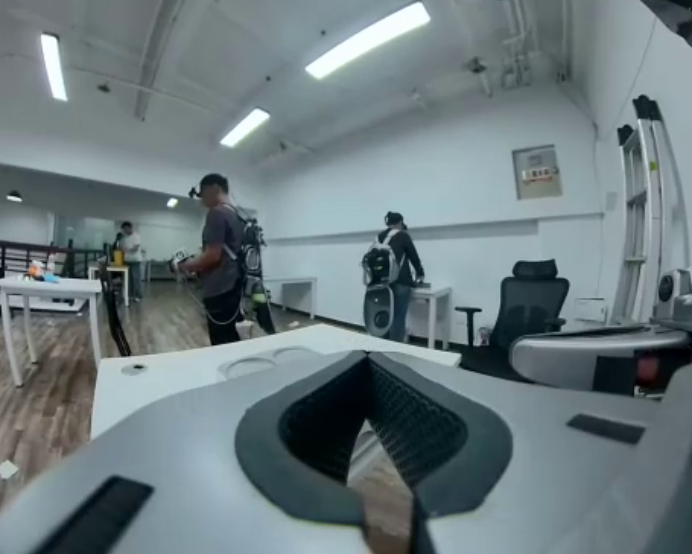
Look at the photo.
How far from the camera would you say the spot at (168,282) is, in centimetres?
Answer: 548.3 centimetres.
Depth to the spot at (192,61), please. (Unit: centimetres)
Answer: 179.8 centimetres.
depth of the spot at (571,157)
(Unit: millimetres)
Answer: 1431 millimetres.
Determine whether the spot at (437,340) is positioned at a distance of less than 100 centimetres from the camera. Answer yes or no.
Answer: No.
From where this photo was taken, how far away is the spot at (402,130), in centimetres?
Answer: 257.7 centimetres.
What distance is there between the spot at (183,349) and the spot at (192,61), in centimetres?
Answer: 341.5 centimetres.
